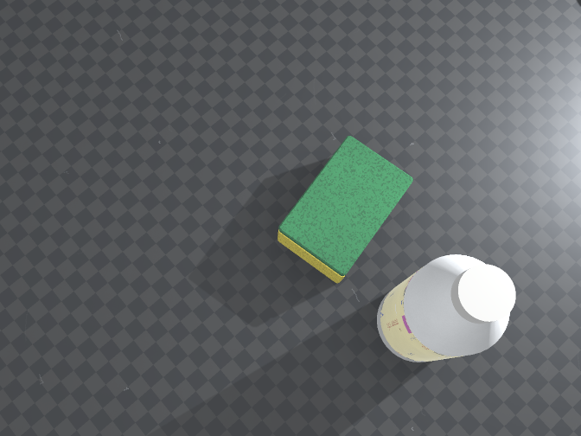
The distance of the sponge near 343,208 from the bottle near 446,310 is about 132 mm.
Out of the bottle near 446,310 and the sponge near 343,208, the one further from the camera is the sponge.
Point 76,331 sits 475 mm from the camera.
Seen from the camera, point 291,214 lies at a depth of 466 mm.
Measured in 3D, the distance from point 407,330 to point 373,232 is 88 mm.
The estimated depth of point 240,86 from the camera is 532 mm.
